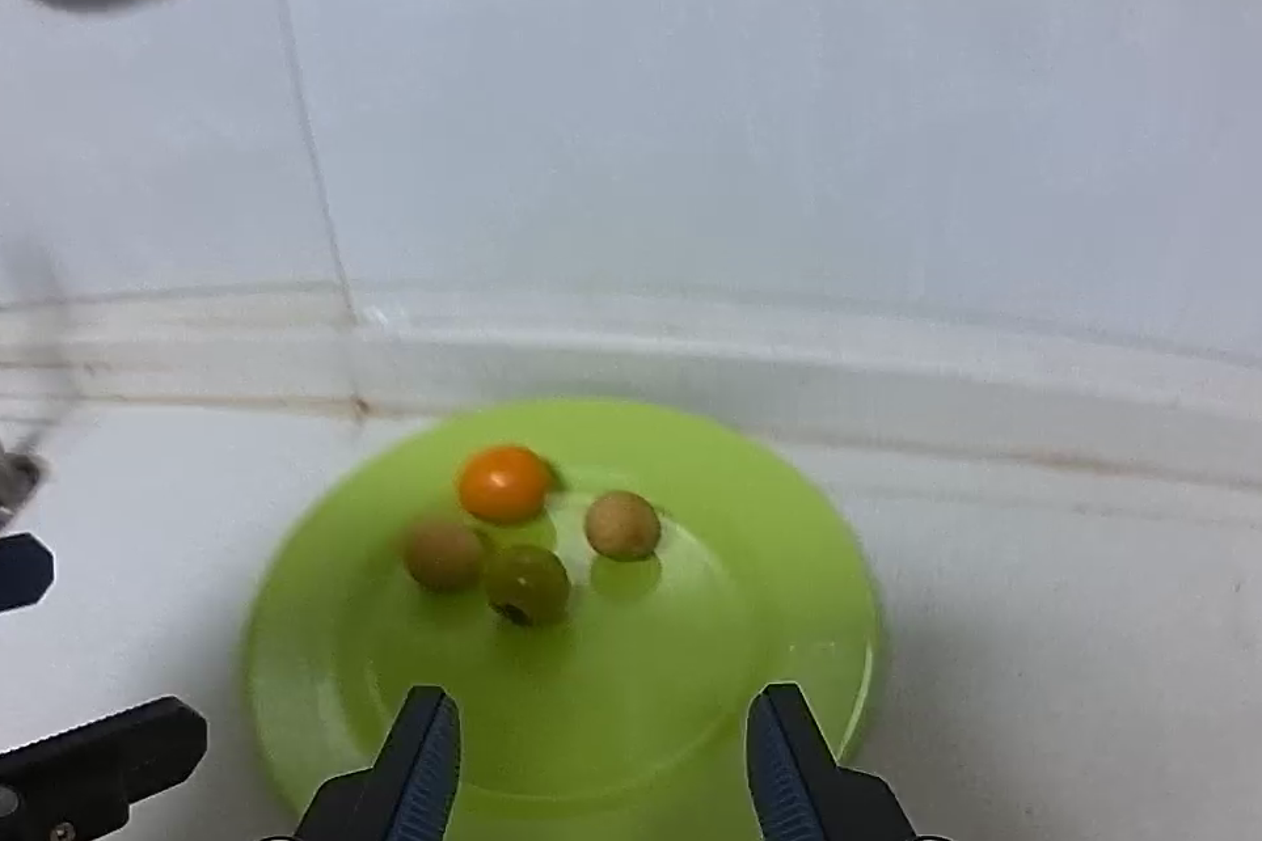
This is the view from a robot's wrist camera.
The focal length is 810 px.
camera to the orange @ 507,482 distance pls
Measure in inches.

about 12.0 in

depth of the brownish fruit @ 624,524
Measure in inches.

about 11.7 in

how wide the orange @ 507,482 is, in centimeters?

about 3.5 cm

